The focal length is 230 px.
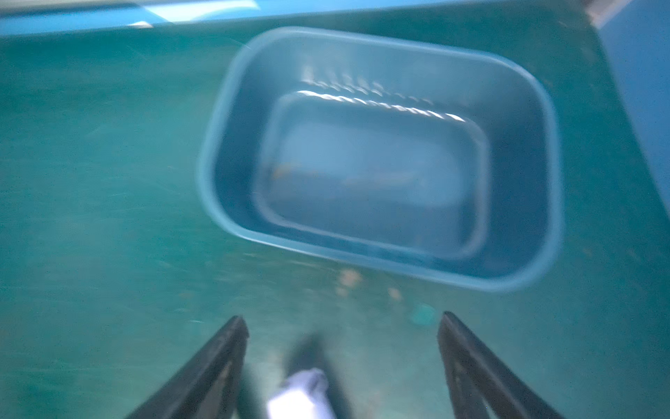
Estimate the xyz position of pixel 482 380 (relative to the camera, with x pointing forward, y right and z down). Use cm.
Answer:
(6.2, 4.0, 4.4)

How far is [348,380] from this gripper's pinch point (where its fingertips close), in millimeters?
131

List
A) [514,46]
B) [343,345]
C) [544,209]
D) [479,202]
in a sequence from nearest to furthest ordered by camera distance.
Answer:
[544,209]
[343,345]
[479,202]
[514,46]

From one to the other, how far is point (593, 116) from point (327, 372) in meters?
0.355

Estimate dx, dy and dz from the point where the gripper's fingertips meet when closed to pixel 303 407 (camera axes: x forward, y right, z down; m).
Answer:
(0.068, -0.025, 0.081)

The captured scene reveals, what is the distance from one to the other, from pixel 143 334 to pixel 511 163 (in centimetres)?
34.7

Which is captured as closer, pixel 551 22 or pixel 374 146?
pixel 374 146

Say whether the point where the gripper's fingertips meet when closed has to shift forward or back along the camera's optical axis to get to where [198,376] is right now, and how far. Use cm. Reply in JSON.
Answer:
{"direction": "back", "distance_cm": 3.3}

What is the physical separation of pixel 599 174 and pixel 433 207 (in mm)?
169

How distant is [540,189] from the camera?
0.165 meters

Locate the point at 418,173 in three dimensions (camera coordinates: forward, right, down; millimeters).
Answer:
(234, 85, -28)

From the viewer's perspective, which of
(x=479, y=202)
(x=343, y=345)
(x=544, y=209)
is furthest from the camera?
(x=479, y=202)

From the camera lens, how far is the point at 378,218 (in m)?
0.224

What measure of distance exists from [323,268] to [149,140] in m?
0.222

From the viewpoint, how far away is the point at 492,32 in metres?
0.272

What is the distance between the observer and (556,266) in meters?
0.212

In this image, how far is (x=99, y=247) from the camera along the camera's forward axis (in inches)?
8.71

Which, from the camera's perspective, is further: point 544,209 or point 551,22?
point 551,22

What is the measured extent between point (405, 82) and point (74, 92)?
14.20 inches

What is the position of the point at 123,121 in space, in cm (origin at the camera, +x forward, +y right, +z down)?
(25.3, -22.7, -8.2)

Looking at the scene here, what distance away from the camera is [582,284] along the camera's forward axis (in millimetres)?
208

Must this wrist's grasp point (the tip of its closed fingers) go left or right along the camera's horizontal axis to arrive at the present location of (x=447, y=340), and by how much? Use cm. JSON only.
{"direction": "right", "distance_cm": 3.4}

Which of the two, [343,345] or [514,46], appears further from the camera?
[514,46]

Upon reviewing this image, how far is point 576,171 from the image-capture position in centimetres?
23.2

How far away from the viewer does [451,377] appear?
3.06 inches

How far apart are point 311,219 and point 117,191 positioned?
19.7 cm

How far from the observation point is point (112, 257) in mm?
219
